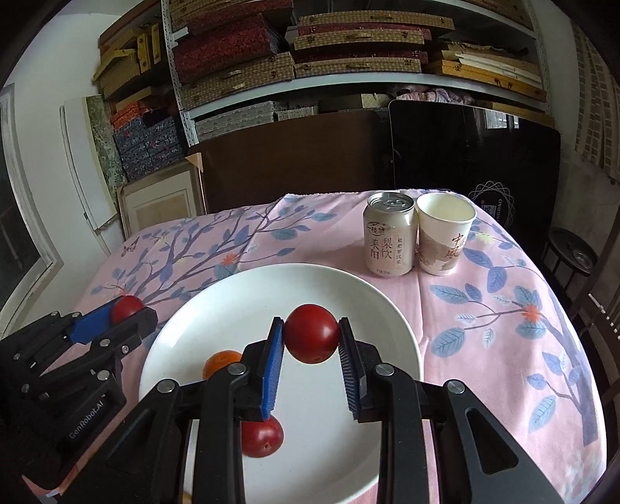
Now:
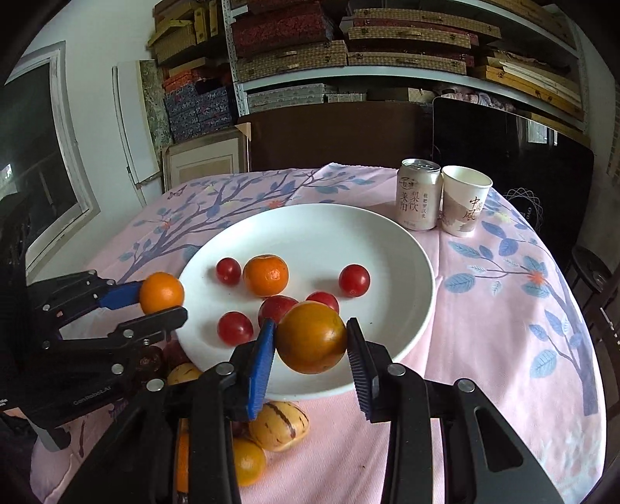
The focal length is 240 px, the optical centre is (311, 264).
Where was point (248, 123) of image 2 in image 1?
[198, 153]
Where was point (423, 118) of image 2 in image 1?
[379, 124]
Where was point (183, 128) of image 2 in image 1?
[135, 164]
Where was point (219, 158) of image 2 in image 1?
[174, 194]
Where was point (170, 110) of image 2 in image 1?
[120, 147]
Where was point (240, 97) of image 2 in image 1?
[188, 126]
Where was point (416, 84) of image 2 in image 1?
[369, 89]
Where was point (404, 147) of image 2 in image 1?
[362, 157]
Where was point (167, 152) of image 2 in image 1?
[121, 192]
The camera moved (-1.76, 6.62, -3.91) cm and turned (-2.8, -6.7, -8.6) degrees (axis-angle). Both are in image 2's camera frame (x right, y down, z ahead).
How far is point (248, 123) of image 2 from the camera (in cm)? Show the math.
In image 1: (198, 153)
Lens distortion: too large to triangulate
Depth ≈ 100.8 cm
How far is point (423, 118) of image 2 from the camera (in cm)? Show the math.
In image 1: (379, 124)
Lens distortion: too large to triangulate
Depth ≈ 79.9 cm
